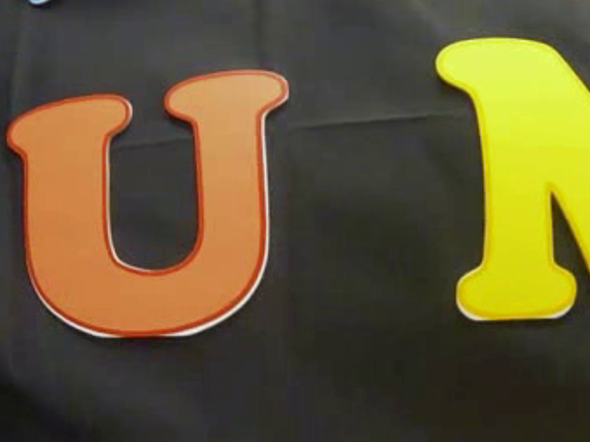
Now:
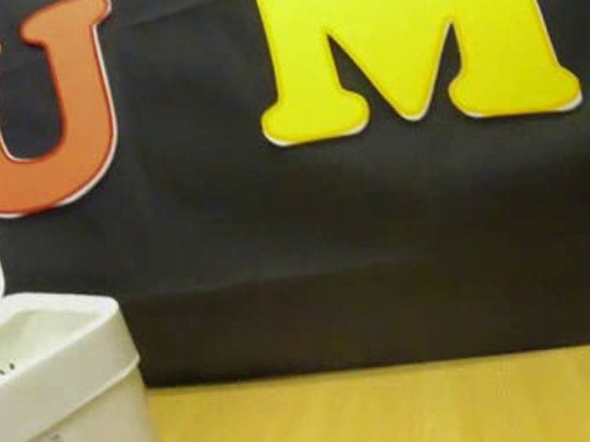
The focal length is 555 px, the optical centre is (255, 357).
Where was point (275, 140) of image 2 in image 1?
[469, 312]
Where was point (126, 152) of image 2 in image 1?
[271, 286]
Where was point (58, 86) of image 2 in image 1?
[200, 180]
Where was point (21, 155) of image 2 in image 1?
[133, 260]
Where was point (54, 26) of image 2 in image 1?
[210, 103]
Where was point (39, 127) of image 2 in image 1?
[163, 228]
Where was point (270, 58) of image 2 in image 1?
[483, 208]
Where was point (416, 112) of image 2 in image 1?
out of view
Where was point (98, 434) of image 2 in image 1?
out of view
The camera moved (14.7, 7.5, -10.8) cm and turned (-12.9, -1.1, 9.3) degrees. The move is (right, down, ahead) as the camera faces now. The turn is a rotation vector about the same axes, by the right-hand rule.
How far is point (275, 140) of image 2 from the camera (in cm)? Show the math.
In image 1: (469, 312)
Lens distortion: too large to triangulate
Depth by eye ≈ 52.2 cm
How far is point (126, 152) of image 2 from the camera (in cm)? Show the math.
In image 1: (271, 286)
Lens distortion: too large to triangulate
Depth by eye ≈ 55.6 cm
